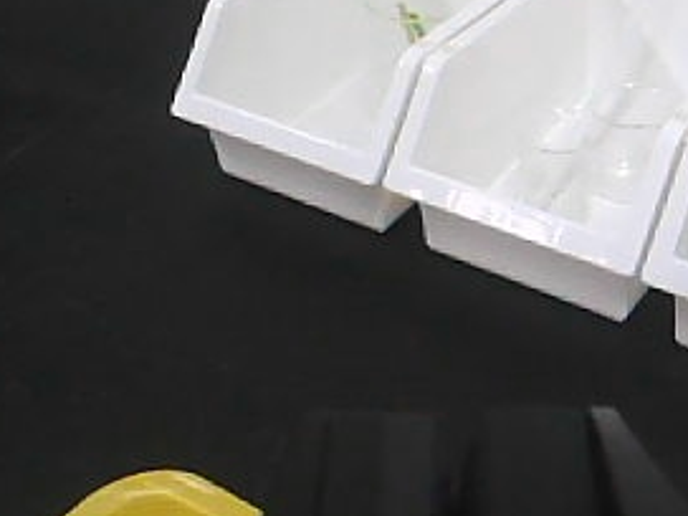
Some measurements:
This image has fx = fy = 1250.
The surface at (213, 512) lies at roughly 0.551 m from the camera.
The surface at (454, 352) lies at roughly 0.666 m from the camera.
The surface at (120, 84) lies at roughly 0.925 m from the camera.
